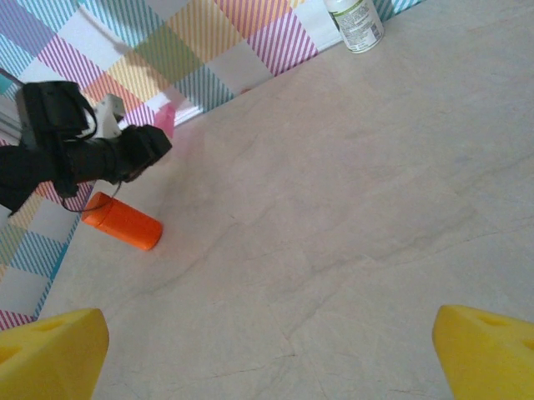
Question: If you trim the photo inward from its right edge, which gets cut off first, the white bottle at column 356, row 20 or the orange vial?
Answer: The white bottle.

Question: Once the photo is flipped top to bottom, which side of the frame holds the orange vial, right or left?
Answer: Left.

